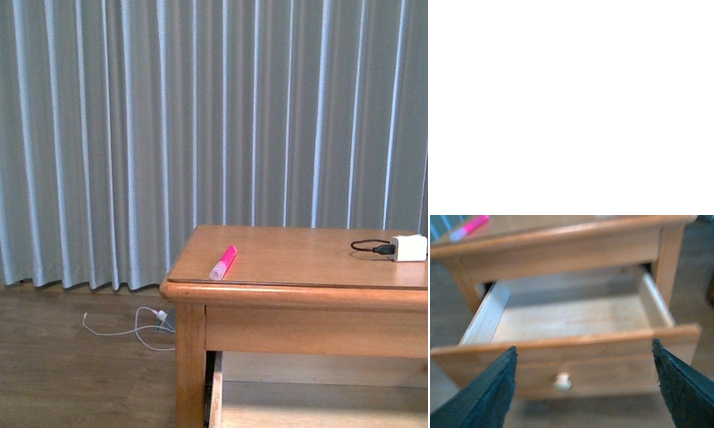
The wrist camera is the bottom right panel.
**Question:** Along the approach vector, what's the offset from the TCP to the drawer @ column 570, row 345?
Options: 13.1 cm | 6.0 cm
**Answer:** 13.1 cm

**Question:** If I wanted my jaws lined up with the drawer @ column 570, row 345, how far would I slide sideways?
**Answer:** left: 0.2 cm

